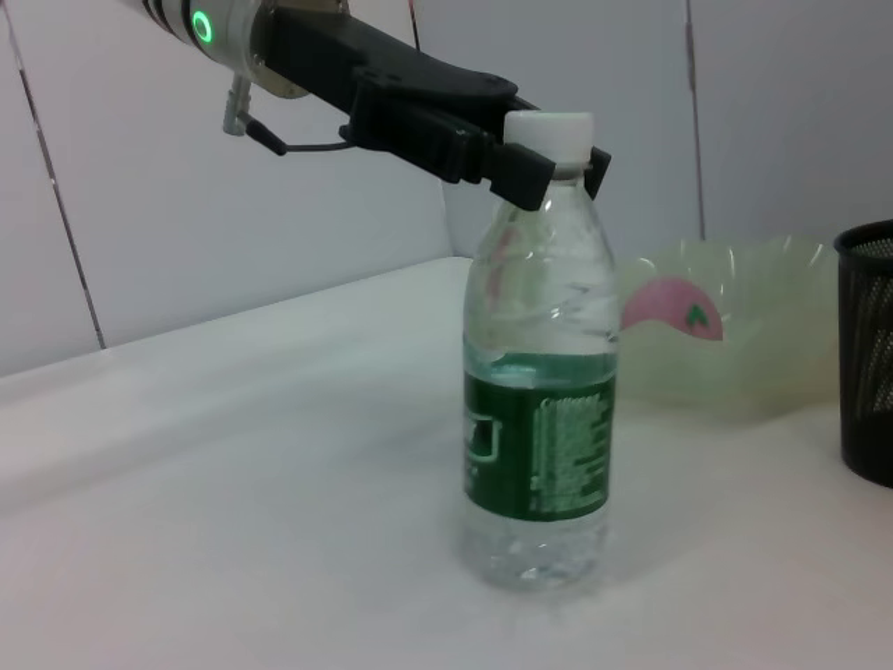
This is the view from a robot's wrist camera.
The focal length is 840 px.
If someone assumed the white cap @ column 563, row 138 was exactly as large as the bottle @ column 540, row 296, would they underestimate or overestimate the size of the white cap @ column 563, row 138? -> overestimate
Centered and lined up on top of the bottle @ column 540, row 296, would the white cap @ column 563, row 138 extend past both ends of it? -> no
